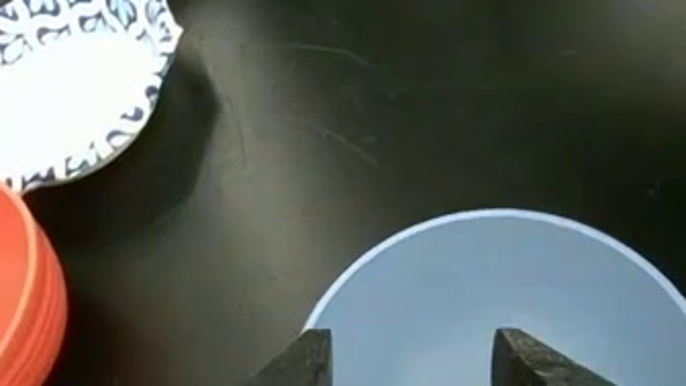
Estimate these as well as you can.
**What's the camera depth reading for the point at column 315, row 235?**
14.1 inches

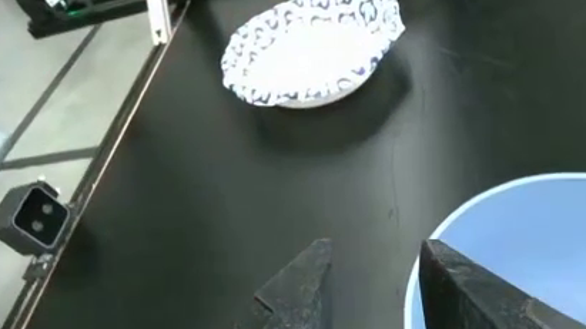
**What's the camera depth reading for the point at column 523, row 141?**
13.0 inches

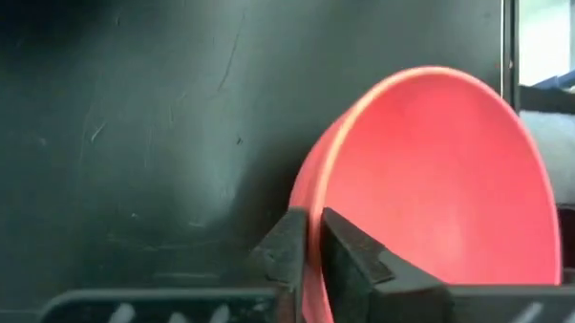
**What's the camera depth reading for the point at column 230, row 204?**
7.0 inches

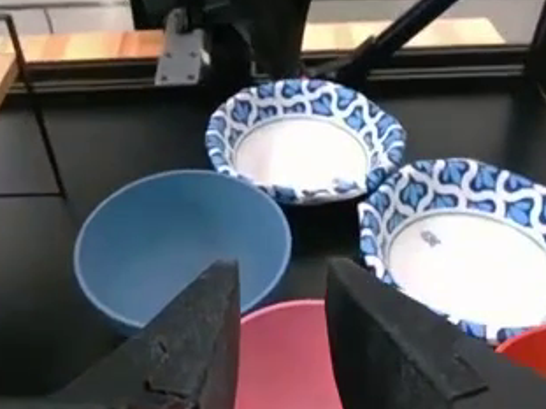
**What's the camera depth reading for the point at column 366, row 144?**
22.2 inches

